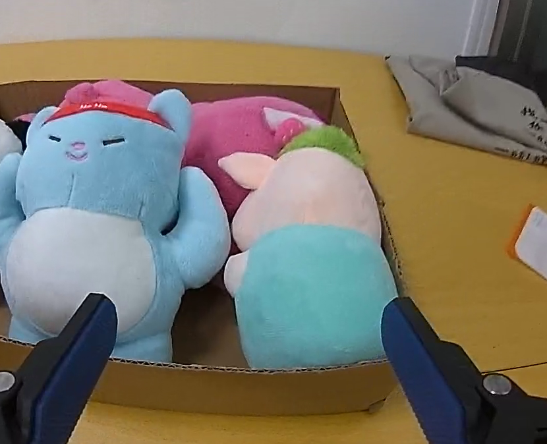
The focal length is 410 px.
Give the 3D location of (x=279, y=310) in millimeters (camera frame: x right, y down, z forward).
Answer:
(3, 46, 207)

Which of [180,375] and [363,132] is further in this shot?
[363,132]

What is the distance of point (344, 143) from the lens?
11.03 inches

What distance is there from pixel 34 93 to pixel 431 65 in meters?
0.71

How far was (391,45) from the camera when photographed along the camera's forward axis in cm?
92.0

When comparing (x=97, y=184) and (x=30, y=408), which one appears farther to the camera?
(x=97, y=184)

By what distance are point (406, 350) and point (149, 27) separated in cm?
93.2

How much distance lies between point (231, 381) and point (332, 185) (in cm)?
13.1

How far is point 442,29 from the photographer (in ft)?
2.94

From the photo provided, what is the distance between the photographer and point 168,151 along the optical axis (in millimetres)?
259

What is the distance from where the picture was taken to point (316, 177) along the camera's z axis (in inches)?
9.93

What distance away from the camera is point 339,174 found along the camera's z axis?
0.26 m

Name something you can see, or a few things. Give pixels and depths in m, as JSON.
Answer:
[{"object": "grey cloth bag", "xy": [476, 107], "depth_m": 0.618}, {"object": "red headband", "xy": [110, 109], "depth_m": 0.237}, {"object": "magenta plush", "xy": [246, 134], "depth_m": 0.330}, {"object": "shallow cardboard box", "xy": [180, 381], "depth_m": 0.197}]

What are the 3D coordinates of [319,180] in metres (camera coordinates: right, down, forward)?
(0.029, -0.026, 0.251)

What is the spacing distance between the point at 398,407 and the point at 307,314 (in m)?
0.13

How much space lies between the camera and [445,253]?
408mm

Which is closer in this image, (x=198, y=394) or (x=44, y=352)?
(x=44, y=352)

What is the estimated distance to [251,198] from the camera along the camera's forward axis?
271 mm
